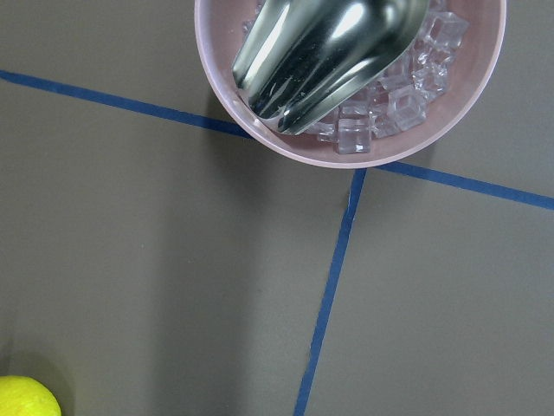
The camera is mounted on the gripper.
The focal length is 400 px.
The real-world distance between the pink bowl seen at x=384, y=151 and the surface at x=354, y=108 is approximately 4.4 cm.
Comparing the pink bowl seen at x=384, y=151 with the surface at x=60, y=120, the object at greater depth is the surface at x=60, y=120.
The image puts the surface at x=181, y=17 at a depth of 36.1 cm.
